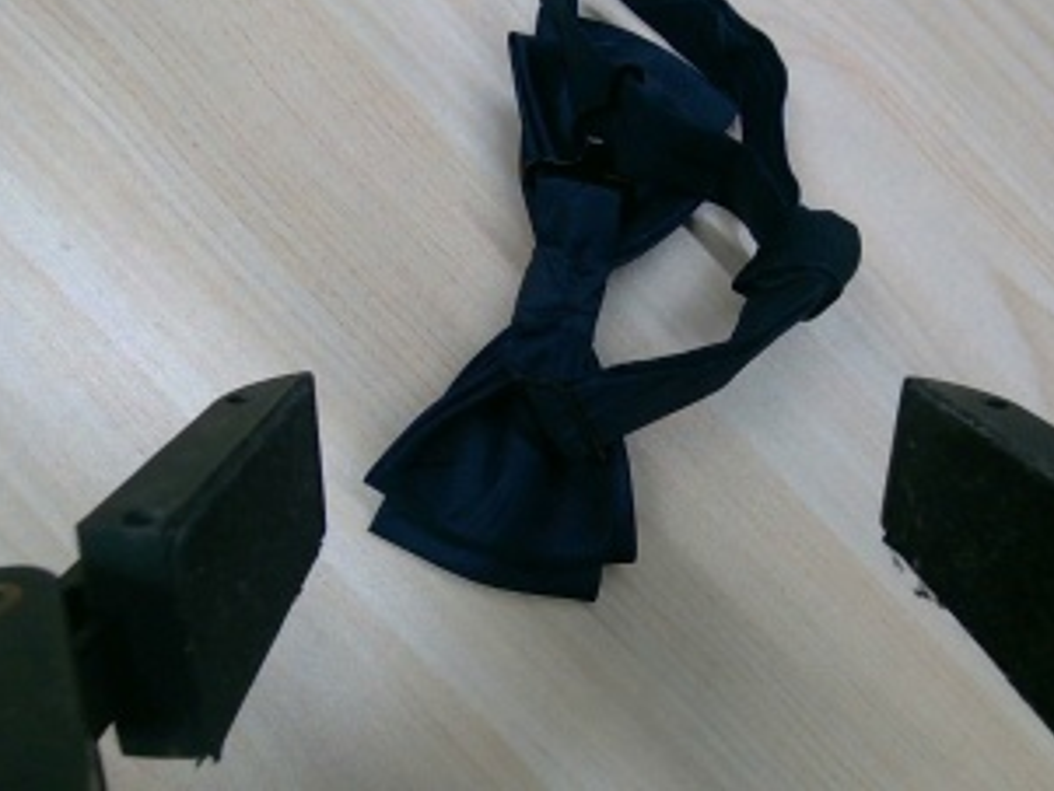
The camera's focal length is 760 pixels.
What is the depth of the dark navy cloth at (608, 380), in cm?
16.1
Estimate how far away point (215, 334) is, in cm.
15.9
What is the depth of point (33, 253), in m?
0.157
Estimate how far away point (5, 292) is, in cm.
15.6
